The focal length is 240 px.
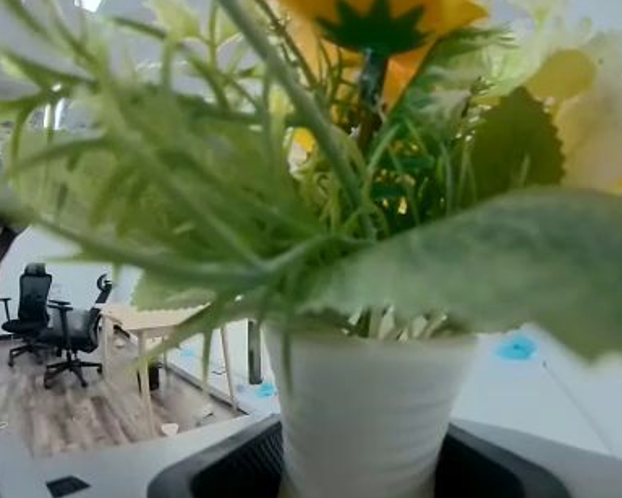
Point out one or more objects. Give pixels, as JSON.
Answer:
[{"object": "white ribbed vase", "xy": [360, 490]}]

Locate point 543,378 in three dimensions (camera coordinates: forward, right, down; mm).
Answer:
(433, 653, 343)

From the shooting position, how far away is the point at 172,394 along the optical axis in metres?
1.653

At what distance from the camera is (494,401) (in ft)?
1.258

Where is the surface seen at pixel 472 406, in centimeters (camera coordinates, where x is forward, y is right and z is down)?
(38.4, 34.5, 33.4)

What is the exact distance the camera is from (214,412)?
144.1 cm

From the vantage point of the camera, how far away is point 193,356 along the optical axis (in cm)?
233.4

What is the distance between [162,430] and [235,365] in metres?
0.866

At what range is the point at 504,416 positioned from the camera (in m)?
0.321

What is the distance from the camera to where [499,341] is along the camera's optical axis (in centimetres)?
72.1

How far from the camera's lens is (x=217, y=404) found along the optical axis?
61.25 inches

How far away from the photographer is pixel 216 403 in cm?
156.9

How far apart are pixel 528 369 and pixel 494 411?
34.2 centimetres

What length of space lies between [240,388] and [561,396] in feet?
6.475

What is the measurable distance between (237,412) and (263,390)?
28.2 cm
